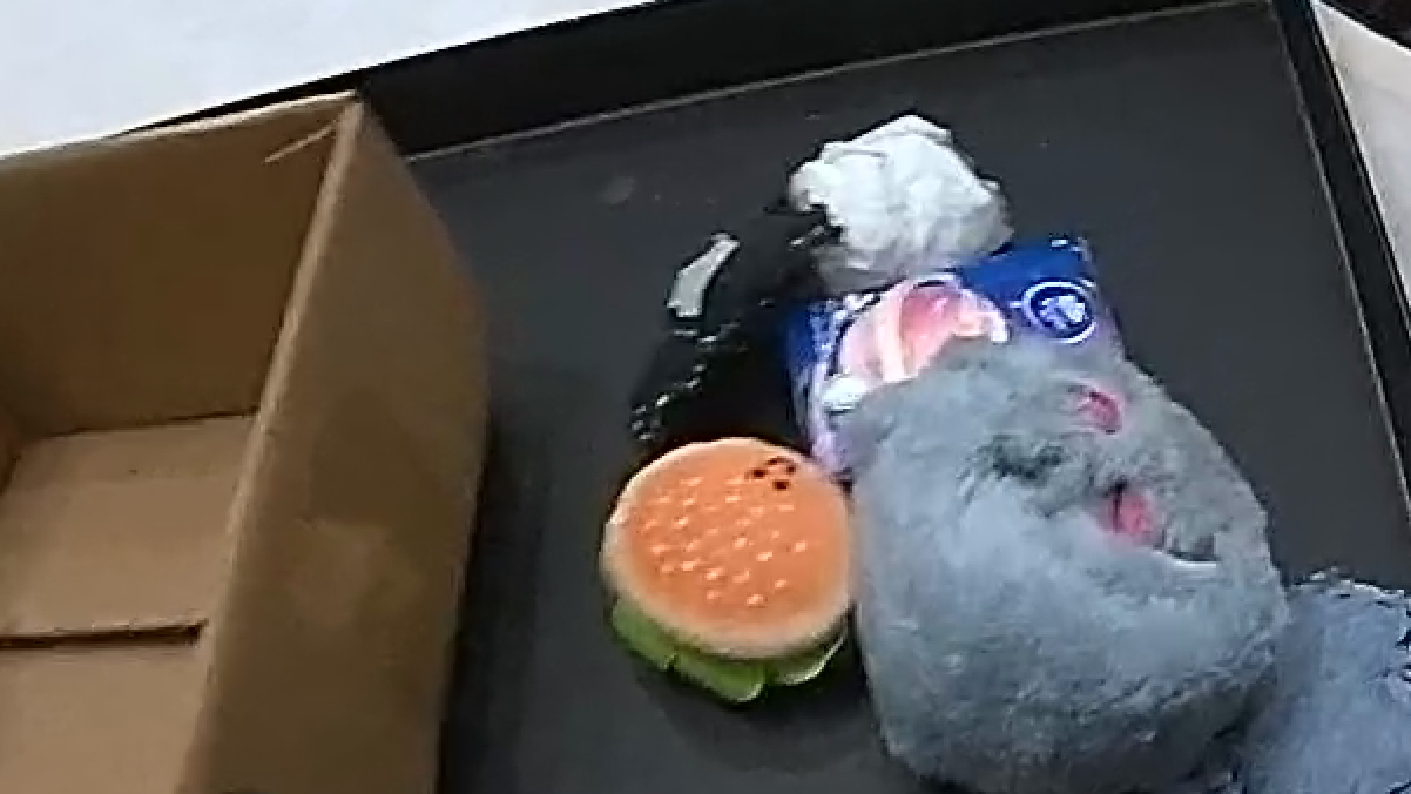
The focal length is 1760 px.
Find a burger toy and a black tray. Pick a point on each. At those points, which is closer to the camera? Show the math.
Burger toy: pixel (728, 564), depth ~ 34.0 cm
Black tray: pixel (1198, 193), depth ~ 40.8 cm
Compare the depths: 34.0 < 40.8
Closer to the camera: burger toy
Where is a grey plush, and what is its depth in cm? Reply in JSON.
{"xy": [1052, 607], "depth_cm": 28.1}
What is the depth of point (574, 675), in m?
0.362
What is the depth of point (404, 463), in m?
0.342
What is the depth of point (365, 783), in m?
0.303
